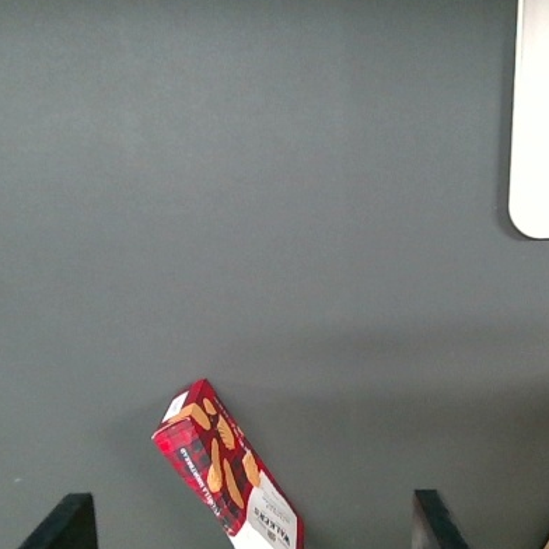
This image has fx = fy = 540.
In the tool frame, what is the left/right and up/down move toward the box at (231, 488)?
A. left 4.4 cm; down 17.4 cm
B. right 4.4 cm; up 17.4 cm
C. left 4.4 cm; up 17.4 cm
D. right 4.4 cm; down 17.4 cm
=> A
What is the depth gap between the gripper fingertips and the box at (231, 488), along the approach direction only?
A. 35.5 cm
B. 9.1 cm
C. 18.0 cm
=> A
